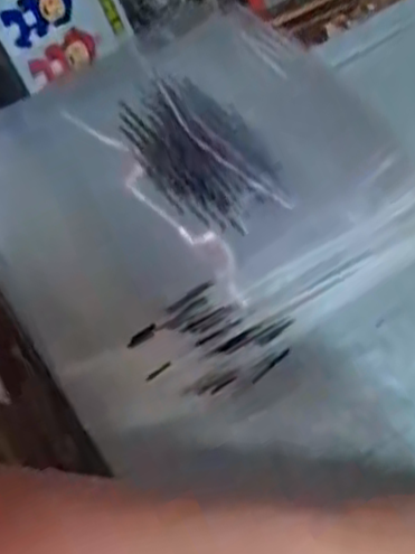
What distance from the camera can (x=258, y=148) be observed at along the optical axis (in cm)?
48.8

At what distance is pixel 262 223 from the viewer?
45.7cm

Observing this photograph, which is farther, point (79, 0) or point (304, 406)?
point (79, 0)

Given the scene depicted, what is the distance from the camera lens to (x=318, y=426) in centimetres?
39.5

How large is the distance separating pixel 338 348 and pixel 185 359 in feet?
0.271

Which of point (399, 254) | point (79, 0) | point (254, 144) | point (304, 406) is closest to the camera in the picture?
point (304, 406)

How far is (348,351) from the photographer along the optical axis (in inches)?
16.54

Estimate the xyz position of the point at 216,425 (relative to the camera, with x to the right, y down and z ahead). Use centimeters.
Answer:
(0.5, 7.4, 39.6)

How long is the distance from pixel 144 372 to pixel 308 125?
7.81 inches

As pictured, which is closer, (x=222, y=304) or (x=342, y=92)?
(x=222, y=304)

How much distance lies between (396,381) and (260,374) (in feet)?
0.238

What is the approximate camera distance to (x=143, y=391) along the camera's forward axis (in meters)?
0.401

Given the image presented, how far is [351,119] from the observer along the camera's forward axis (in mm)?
504

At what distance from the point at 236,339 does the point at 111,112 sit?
0.638 feet

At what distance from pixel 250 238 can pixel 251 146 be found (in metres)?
0.071

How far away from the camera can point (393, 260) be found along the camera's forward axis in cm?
44.3

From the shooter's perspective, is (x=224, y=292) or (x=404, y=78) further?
(x=404, y=78)

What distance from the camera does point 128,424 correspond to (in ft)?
1.279

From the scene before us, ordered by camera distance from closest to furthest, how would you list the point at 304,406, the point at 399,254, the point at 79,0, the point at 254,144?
the point at 304,406 < the point at 399,254 < the point at 254,144 < the point at 79,0

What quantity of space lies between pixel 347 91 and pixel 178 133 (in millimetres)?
120

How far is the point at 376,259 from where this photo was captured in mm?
442

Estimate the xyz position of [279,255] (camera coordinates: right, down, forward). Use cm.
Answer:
(4.0, -1.2, 44.0)

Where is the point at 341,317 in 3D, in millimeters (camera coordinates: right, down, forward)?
(74, 22, 429)
